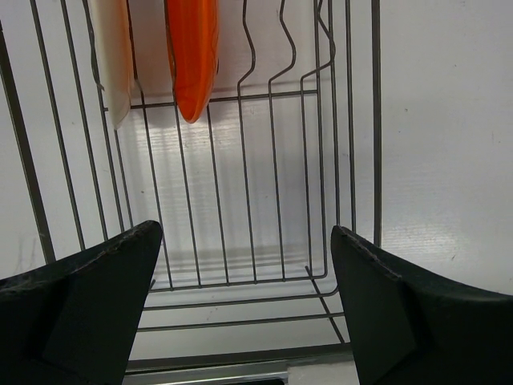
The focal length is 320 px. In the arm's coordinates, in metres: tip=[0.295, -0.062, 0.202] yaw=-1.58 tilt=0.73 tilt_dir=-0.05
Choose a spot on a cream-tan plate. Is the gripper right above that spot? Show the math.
Cream-tan plate: pixel (113, 63)
Going straight down, the gripper lands at: (245, 183)
Error right in the image ≈ -0.089 m
Error up in the image ≈ 0.094 m
Image right, in the arm's axes = (cos(yaw), sin(yaw)) = (cos(-1.58), sin(-1.58)) = (-0.009, -1.000)
Image up, in the arm's axes = (-sin(yaw), cos(yaw)) = (1.000, -0.009)
Move = error right × image right + error up × image up = -0.089 × (-0.009, -1.000) + 0.094 × (1.000, -0.009) = (0.095, 0.088) m
Target = tip + move = (0.295, -0.062) + (0.095, 0.088) = (0.390, 0.026) m
Distance to move = √(0.095² + 0.088²) = 0.129 m
Lined up (within 0.02 m)? 0.129 ≥ 0.02, so no
